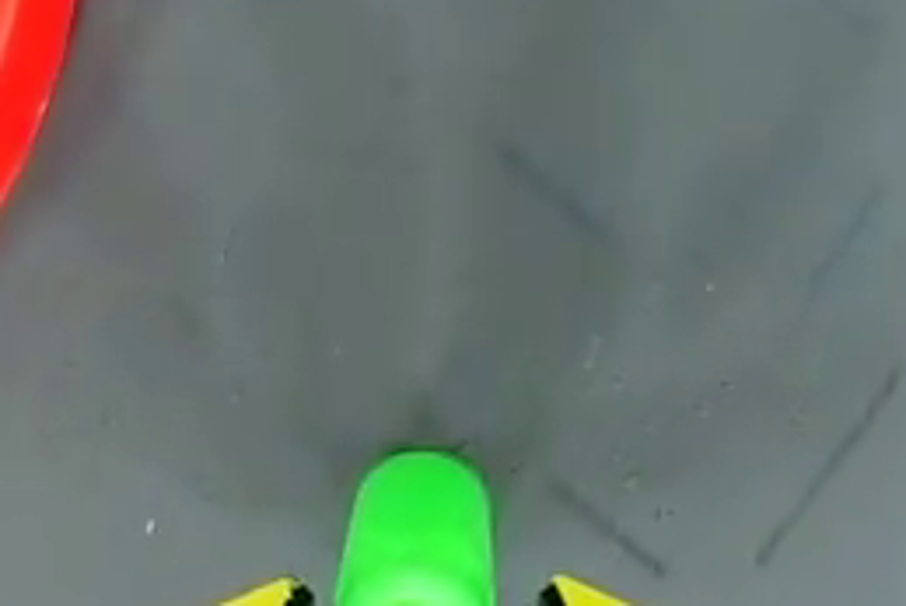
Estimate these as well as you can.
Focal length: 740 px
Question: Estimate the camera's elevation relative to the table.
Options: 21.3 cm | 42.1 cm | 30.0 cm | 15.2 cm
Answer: 15.2 cm

